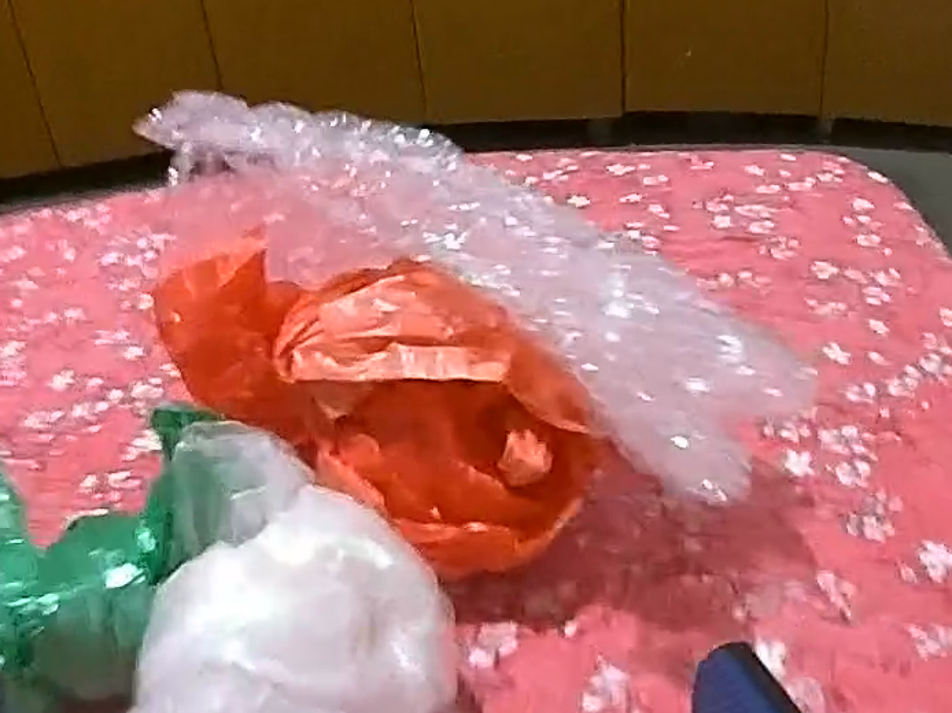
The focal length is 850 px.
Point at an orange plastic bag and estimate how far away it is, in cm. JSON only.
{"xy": [399, 409], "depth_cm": 18.3}
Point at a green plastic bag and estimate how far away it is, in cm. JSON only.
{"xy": [2, 587], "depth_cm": 17.4}
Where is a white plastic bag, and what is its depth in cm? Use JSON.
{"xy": [276, 710], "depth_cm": 12.7}
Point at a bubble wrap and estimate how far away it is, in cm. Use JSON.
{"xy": [495, 272], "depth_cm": 16.8}
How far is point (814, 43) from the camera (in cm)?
129.4
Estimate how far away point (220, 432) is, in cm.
18.1
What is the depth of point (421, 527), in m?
0.183
